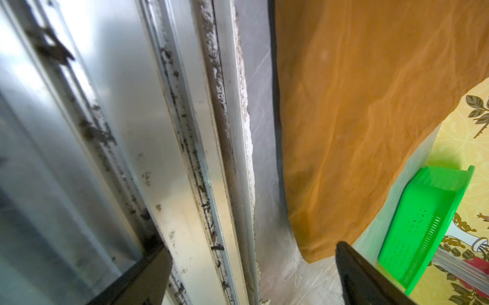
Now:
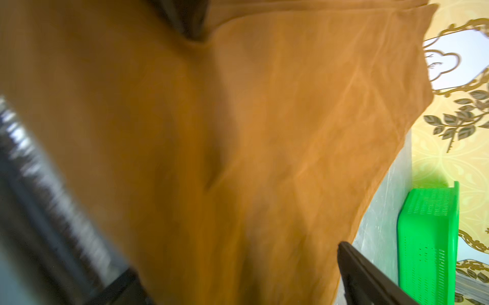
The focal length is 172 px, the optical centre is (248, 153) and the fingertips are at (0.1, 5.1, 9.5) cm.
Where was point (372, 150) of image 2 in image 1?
[432, 103]
